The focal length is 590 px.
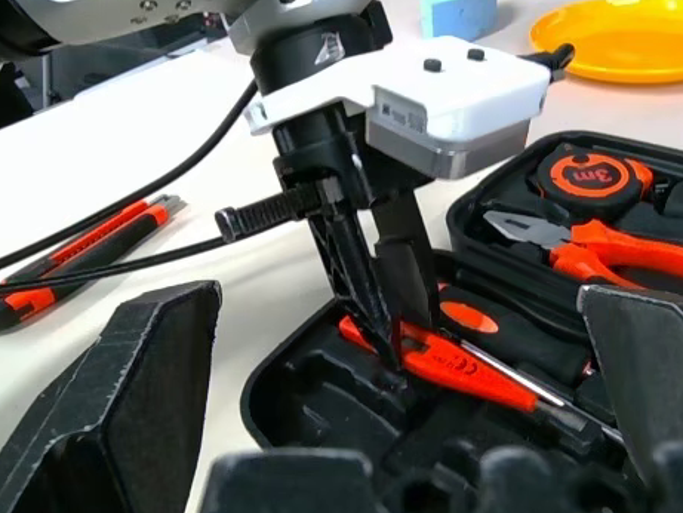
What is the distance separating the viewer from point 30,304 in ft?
1.191

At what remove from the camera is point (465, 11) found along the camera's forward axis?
1.935 ft

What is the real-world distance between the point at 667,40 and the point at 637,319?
0.517 m

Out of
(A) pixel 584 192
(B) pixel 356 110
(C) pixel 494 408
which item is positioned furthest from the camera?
(A) pixel 584 192

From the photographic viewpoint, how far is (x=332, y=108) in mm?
199

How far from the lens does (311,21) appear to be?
0.673ft

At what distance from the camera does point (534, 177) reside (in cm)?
34.4

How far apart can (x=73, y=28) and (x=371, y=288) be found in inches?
5.37

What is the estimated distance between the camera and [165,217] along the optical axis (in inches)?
16.82

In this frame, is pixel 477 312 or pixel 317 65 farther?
pixel 477 312

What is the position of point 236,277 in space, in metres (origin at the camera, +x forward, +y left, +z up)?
(0.362, 0.064, -0.013)

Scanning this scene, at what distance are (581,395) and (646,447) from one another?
15.7 centimetres

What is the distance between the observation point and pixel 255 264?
36.7 centimetres

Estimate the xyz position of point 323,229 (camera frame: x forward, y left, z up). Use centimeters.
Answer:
(22.8, 0.7, 1.1)

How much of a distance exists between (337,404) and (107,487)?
20.2 cm

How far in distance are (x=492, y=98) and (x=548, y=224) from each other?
0.164 meters

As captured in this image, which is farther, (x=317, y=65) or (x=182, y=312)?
(x=317, y=65)

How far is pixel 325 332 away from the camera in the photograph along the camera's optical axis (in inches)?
10.96

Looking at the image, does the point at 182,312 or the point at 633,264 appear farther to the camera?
the point at 633,264

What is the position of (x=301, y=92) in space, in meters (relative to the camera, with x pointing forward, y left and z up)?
(0.196, 0.013, 0.054)

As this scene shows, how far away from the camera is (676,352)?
0.235ft

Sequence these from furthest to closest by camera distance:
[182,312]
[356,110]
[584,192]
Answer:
[584,192]
[356,110]
[182,312]

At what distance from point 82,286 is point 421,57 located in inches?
11.71
